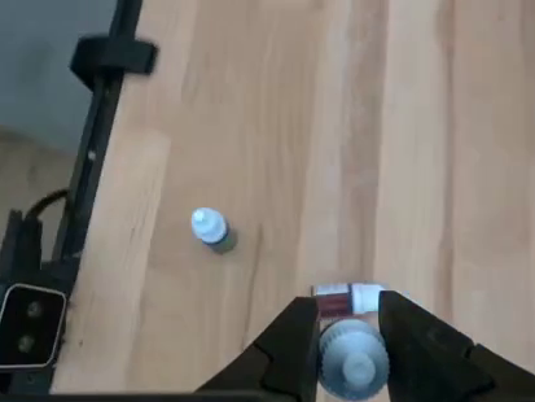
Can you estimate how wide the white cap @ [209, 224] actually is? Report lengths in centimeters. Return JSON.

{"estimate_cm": 1.8}

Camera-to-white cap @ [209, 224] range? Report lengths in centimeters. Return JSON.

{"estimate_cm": 22.0}

